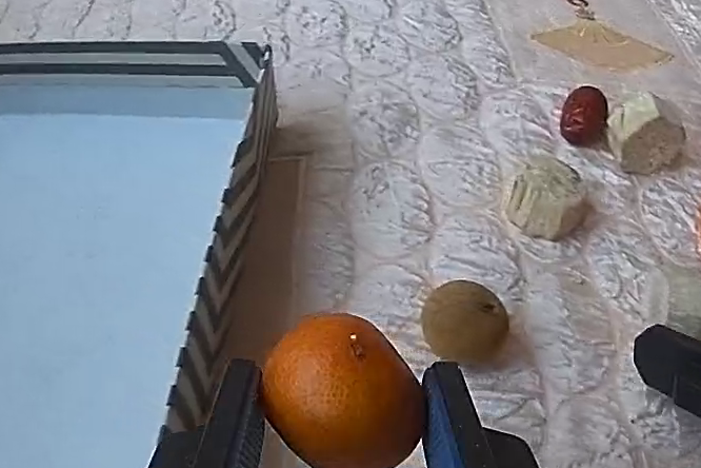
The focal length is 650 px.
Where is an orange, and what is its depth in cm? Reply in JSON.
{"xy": [344, 397], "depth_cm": 10.6}
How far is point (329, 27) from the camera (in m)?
0.30
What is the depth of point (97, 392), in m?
0.18
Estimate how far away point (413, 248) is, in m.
0.21
